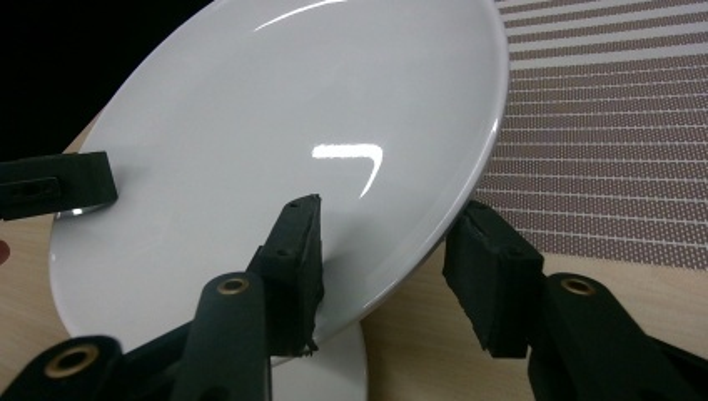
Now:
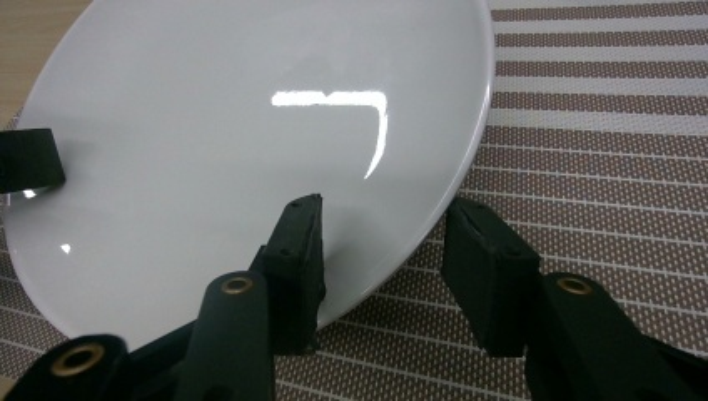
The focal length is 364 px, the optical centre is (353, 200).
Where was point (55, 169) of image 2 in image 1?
moved
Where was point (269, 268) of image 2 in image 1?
on the gripper
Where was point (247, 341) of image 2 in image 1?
on the gripper
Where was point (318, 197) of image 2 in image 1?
on the gripper
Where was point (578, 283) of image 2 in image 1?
on the gripper
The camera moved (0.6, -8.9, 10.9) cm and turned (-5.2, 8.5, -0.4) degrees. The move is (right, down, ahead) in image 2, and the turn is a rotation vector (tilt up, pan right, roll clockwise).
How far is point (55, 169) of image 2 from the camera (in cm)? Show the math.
Same point in image 1: it moved, so can't triangulate
Depth: about 14.1 cm
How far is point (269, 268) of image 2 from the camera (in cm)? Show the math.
Same point in image 1: it moves with the camera, so can't triangulate
Depth: about 7.1 cm
